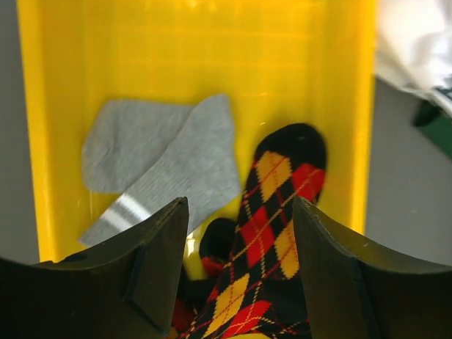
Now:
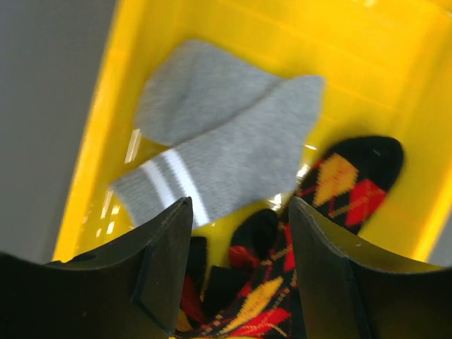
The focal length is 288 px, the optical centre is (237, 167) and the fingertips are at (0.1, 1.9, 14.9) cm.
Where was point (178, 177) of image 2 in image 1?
[137, 215]
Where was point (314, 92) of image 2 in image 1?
[221, 108]
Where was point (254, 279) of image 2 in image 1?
[220, 282]
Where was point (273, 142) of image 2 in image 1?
[205, 160]
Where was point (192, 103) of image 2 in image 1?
[127, 152]
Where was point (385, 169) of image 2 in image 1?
[315, 148]
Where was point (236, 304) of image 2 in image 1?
[207, 308]
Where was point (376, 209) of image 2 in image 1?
[322, 187]
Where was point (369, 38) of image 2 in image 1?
[259, 44]
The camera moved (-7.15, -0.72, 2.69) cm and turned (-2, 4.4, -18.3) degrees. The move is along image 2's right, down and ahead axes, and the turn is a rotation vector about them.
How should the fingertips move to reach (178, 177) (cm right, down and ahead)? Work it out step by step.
Match in image 1: (137, 215)
Lens distortion: small
With the camera's turn undone = (137, 215) rotated by (2, -4.4, 18.3) degrees = (103, 168)
Shift in x = 103 - 178 = -75 px
Pixels from centre = 103 - 237 = -134 px
Depth = (focal length × move right - pixels from centre × move ahead) / shift = (288 × (-7.15) - (-134) × 2.69) / (-75) = (-2059.2 - (-360.46)) / (-75) = -1698.74 / (-75) = 22.6 cm
Right of the camera = (x - centre x) × depth / focal length = (178 - 237) × 22.6 / 288 = -4.6 cm
Down from the camera = (y - centre y) × depth / focal length = (177 - 167) × 22.6 / 288 = 0.8 cm
Offset = (right, down, depth) - fingertips = (-4.6, 0.8, 22.6) - (0.1, 1.9, 14.9) = (-4.7, -1.1, 7.7) cm
Is that point where the fingertips would close? no
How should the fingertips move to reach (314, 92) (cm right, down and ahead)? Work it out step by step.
Match in image 1: (221, 108)
Lens distortion: small
With the camera's turn undone = (221, 108) rotated by (2, -4.4, 18.3) degrees = (220, 92)
Shift in x = 220 - 314 = -94 px
Pixels from centre = 220 - 237 = -17 px
Depth = (focal length × move right - pixels from centre × move ahead) / shift = (288 × (-7.15) - (-17) × 2.69) / (-94) = (-2059.2 - (-45.73)) / (-94) = -2013.47 / (-94) = 21.4 cm
Right of the camera = (x - centre x) × depth / focal length = (314 - 237) × 21.4 / 288 = 5.7 cm
Down from the camera = (y - centre y) × depth / focal length = (92 - 167) × 21.4 / 288 = -5.6 cm
Offset = (right, down, depth) - fingertips = (5.7, -5.6, 21.4) - (0.1, 1.9, 14.9) = (5.6, -7.5, 6.5) cm
Is that point where the fingertips would close? no
